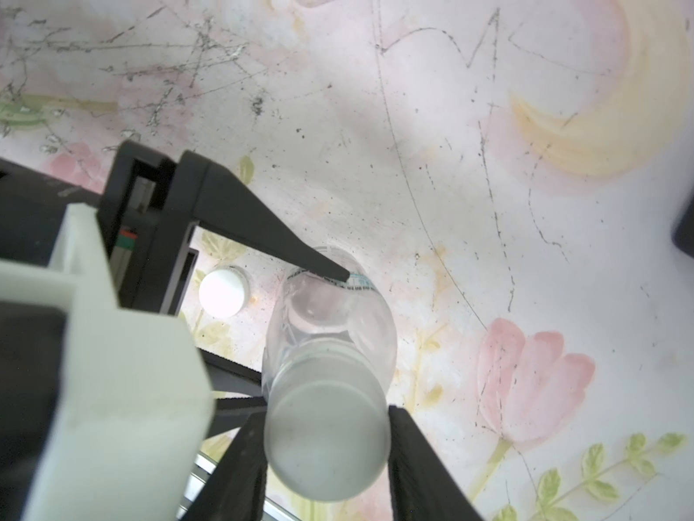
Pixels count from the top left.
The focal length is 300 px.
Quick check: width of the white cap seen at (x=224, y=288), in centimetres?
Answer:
About 4.2 centimetres.
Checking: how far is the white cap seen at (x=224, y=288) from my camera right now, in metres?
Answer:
About 0.248 metres.
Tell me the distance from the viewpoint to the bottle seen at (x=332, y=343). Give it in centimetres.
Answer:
About 10.4 centimetres.
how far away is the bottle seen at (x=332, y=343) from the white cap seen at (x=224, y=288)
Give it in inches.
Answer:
About 6.6 inches.
